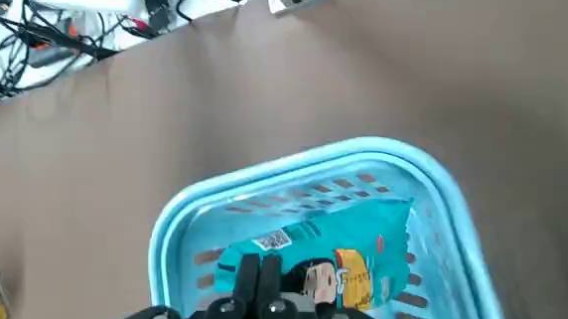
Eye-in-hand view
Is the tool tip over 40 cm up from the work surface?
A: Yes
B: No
B: No
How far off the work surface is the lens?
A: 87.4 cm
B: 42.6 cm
B: 42.6 cm
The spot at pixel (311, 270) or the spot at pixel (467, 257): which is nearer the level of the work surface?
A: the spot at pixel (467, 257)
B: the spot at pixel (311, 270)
A: the spot at pixel (467, 257)
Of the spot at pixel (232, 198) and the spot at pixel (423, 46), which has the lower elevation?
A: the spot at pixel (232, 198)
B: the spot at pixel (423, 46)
B: the spot at pixel (423, 46)
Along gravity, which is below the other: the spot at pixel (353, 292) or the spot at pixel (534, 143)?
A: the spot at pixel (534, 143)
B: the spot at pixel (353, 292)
A: the spot at pixel (534, 143)
